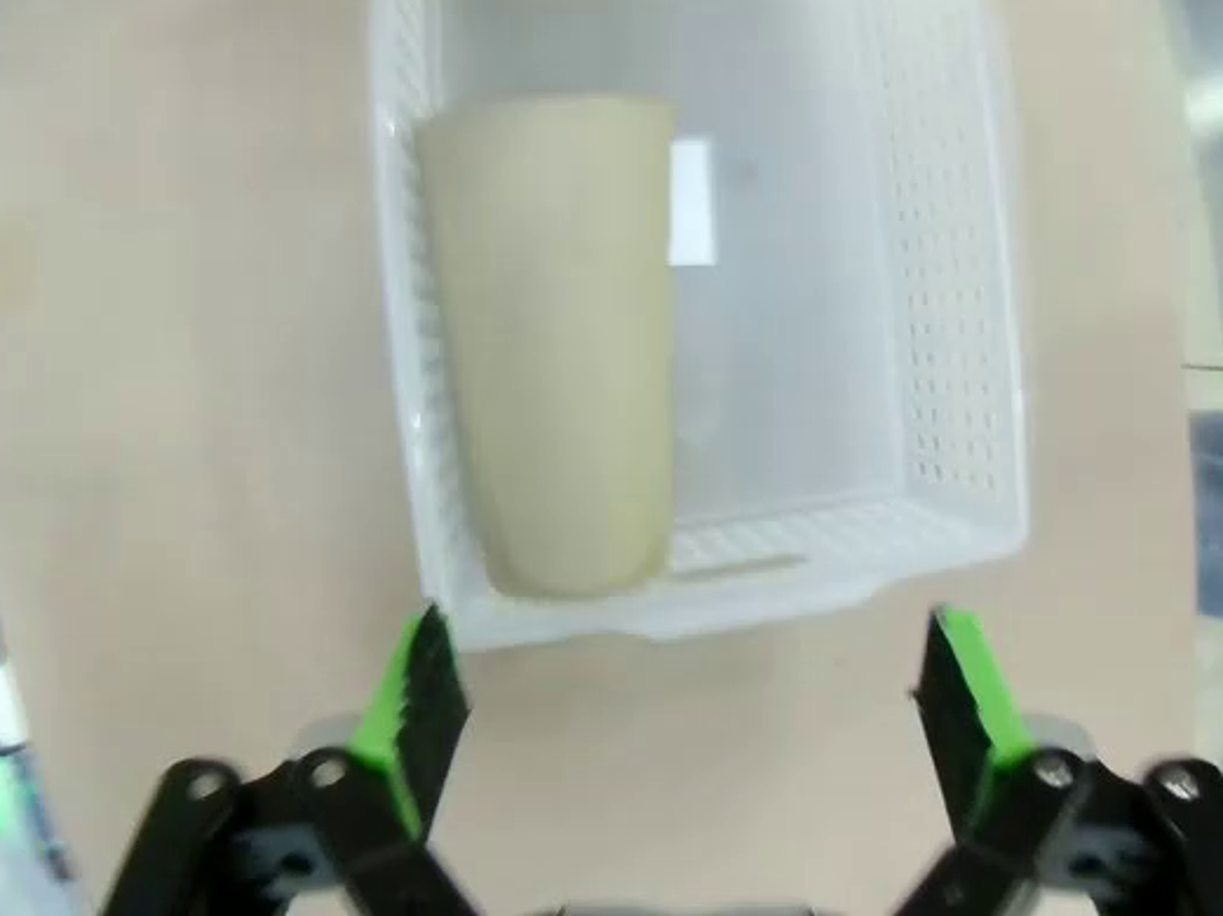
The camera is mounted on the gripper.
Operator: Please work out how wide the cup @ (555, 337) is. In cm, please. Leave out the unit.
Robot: 7.3
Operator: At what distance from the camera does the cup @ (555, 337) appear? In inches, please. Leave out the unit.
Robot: 9.8
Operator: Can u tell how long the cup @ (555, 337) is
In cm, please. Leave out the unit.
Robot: 15.4
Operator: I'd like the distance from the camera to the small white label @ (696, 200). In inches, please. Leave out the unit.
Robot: 13.5
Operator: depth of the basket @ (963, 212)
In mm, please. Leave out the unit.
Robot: 309
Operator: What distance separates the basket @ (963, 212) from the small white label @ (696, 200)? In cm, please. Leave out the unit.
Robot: 10.8
